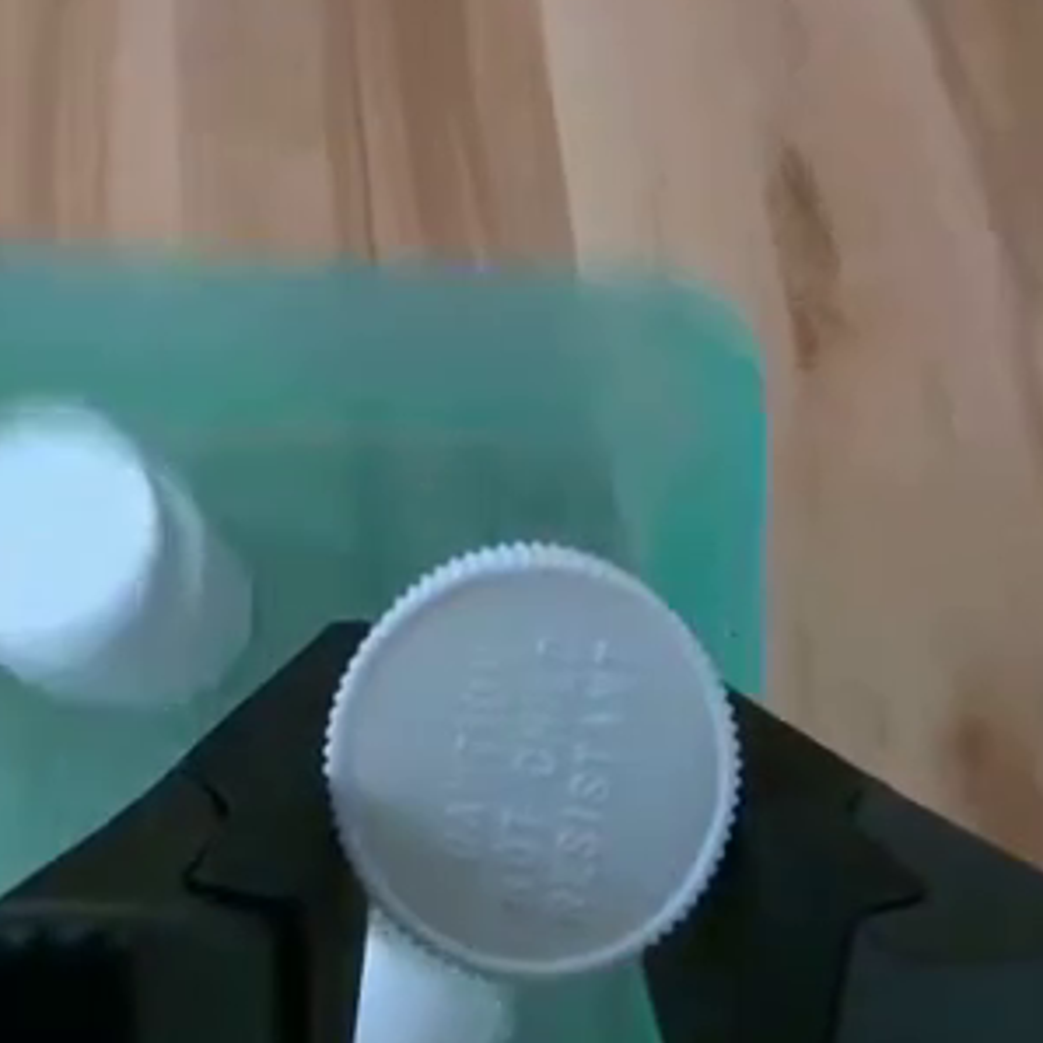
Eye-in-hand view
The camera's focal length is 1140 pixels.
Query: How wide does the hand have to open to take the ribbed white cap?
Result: It measures about 2.6 centimeters.
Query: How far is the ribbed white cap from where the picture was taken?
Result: Maybe 7.3 centimeters.
